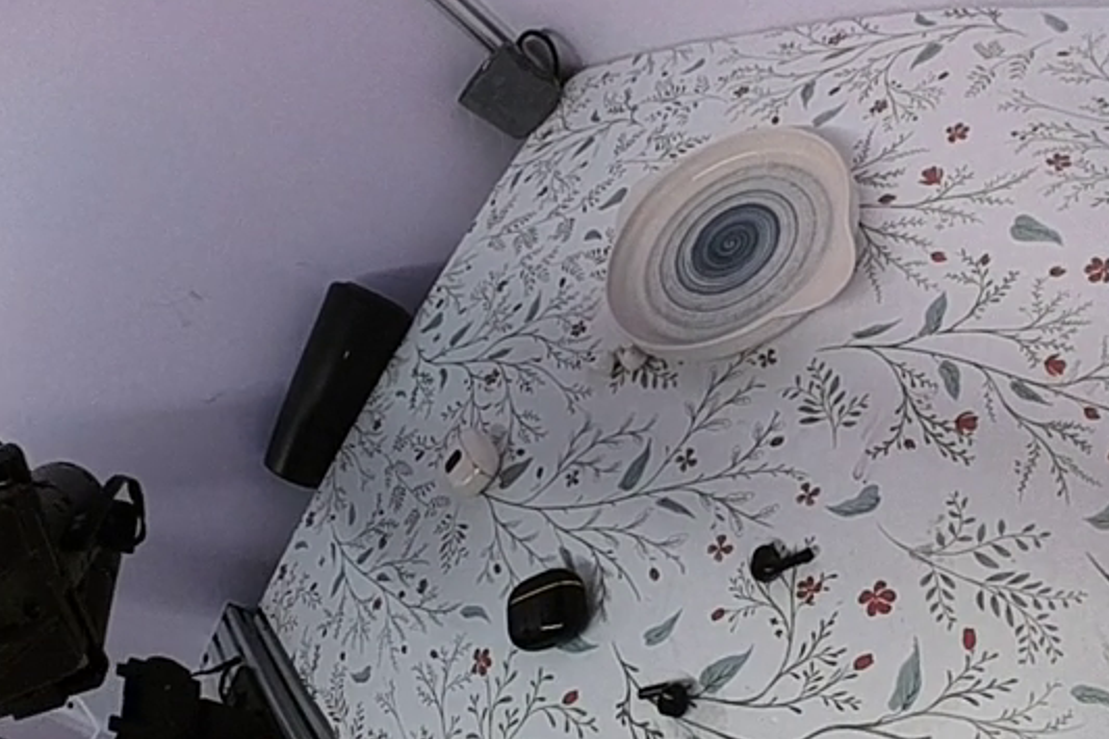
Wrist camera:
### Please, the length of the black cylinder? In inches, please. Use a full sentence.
The estimate for the length of the black cylinder is 8 inches.

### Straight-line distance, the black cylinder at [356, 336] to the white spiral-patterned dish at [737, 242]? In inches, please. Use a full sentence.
The straight-line distance between the black cylinder at [356, 336] and the white spiral-patterned dish at [737, 242] is 16 inches.

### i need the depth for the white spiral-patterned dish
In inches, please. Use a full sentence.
In this image, the depth of the white spiral-patterned dish is roughly 17 inches.

